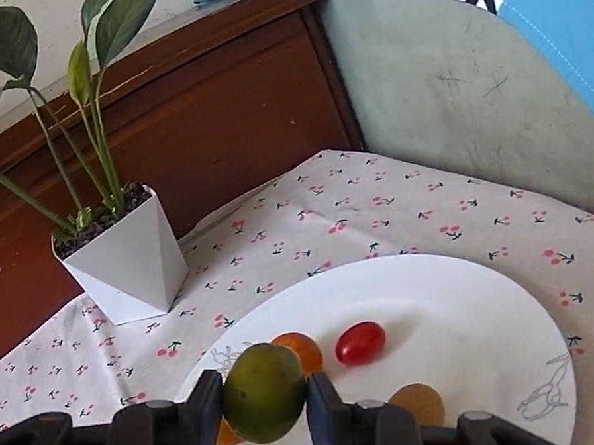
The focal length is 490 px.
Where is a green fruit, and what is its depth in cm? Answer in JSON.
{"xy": [266, 378], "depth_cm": 13.9}
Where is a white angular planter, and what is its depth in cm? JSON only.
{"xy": [134, 267], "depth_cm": 36.1}
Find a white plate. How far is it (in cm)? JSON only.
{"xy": [465, 334], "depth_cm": 23.2}
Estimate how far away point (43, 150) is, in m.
0.380
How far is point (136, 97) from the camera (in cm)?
40.2
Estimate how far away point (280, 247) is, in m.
0.390
